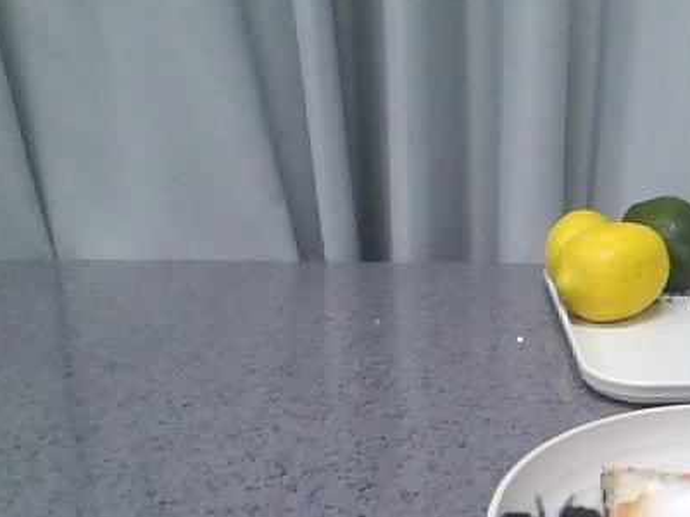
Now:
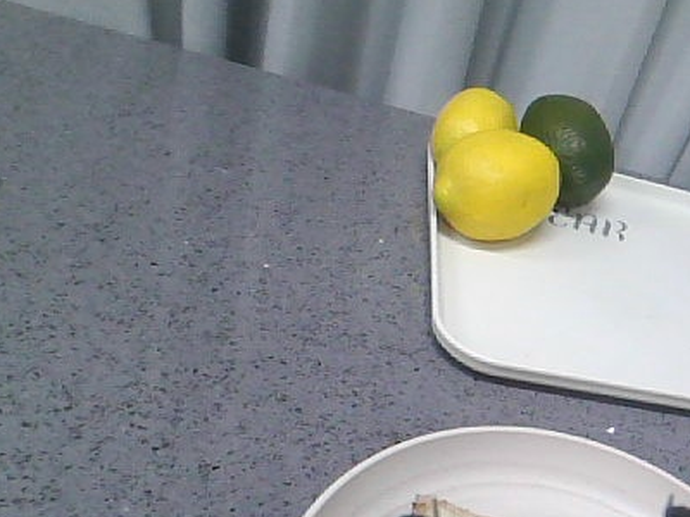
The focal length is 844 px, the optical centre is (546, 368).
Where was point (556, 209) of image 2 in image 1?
[671, 290]
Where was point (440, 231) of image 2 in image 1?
[571, 322]
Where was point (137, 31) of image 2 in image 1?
[287, 257]
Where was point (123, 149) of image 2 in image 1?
[293, 322]
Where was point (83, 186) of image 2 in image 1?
[267, 348]
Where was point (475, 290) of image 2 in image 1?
[614, 352]
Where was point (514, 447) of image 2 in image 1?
[685, 425]
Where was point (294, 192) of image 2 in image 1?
[437, 323]
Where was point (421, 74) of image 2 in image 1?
[525, 231]
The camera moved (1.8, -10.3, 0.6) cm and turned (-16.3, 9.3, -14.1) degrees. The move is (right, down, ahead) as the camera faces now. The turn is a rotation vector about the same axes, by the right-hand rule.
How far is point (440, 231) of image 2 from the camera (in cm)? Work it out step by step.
Match in image 1: (571, 322)
Lens distortion: small
Corrected for the turn = (571, 322) rotated by (16.3, -9.3, 14.1) degrees = (473, 62)
Parallax in y = 62 - 231 = -169 px
Pixels from centre = 62 - 368 = -306 px
Depth = (focal length * move down - pixels from centre * move ahead) / parallax = (844 * (-10.3) - (-306) * 0.6) / (-169) = (-8693.2 - (-183.6)) / (-169) = -8509.6 / (-169) = 50.4 cm
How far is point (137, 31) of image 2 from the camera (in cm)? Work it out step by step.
Match in image 1: (287, 257)
Lens distortion: small
Corrected for the turn = (287, 257) rotated by (16.3, -9.3, 14.1) degrees = (168, -111)
Parallax in y = -111 - 31 = -142 px
Pixels from centre = -111 - 368 = -479 px
Depth = (focal length * move down - pixels from centre * move ahead) / parallax = (844 * (-10.3) - (-479) * 0.6) / (-142) = (-8693.2 - (-287.4)) / (-142) = -8405.8 / (-142) = 59.2 cm
